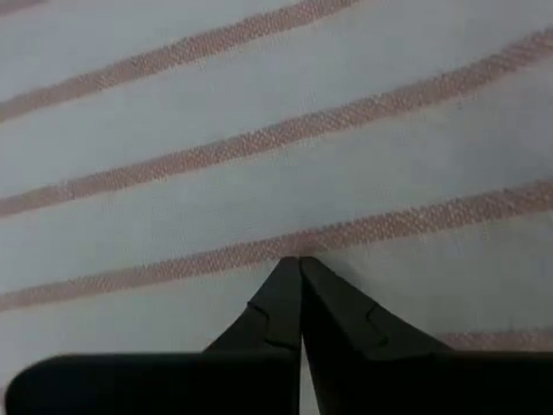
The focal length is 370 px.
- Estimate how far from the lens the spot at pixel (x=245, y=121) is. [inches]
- The depth of the spot at pixel (x=245, y=121) is 4.5 inches.
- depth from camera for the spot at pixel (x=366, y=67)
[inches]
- The distance between the lens and the spot at pixel (x=366, y=67) is 4.4 inches.
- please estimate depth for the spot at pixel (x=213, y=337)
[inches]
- In this image, the depth of the spot at pixel (x=213, y=337) is roughly 4.6 inches.
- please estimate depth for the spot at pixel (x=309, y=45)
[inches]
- Looking through the camera, the spot at pixel (x=309, y=45) is about 4.4 inches away.
